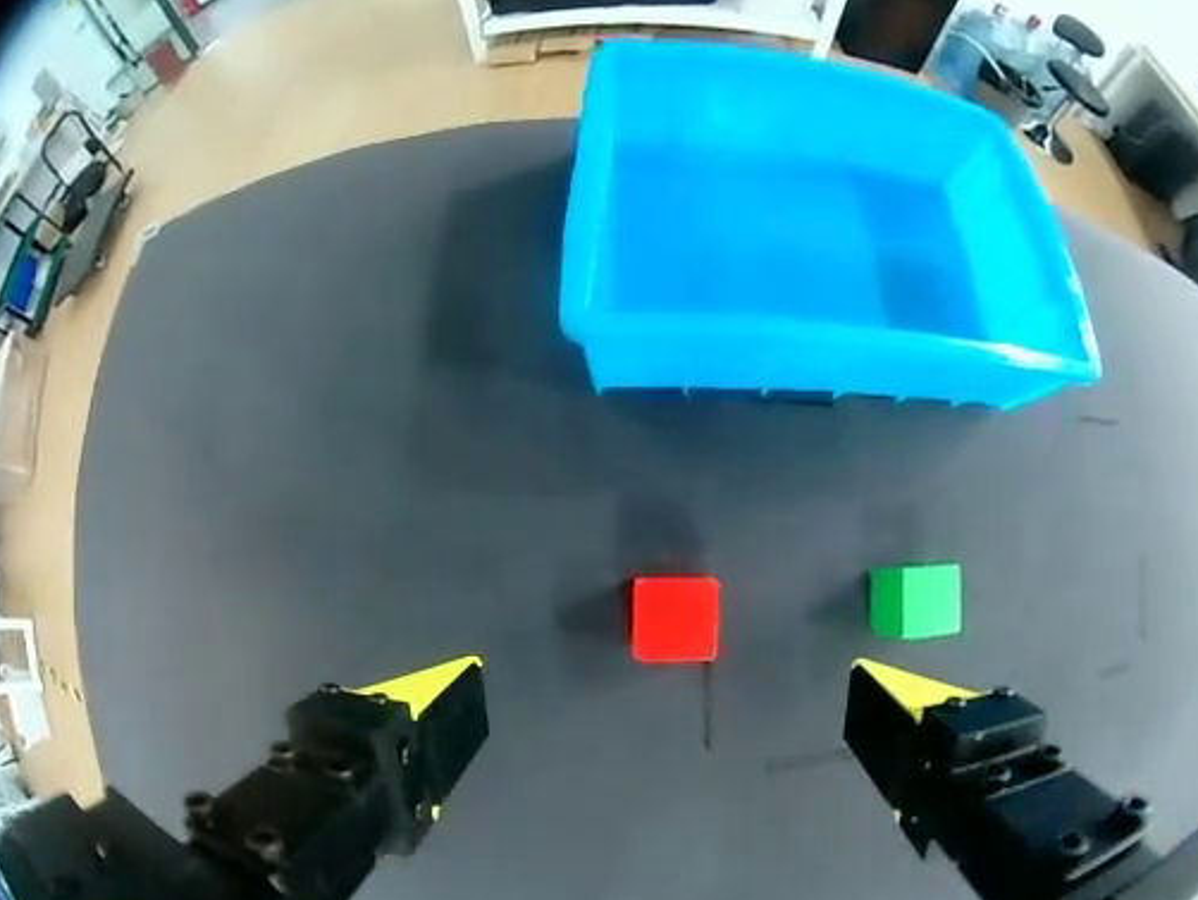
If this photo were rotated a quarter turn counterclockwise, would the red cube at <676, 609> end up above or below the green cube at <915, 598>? Below.
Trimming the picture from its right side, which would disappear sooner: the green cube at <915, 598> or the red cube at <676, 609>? The green cube.
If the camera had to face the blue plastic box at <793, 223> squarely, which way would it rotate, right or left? Right.
